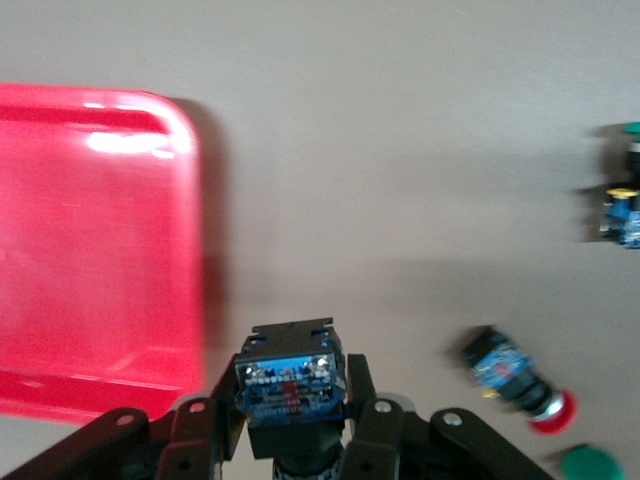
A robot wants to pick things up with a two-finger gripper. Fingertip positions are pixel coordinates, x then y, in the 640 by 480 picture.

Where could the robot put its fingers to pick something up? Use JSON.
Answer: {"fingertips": [[486, 398], [542, 352]]}

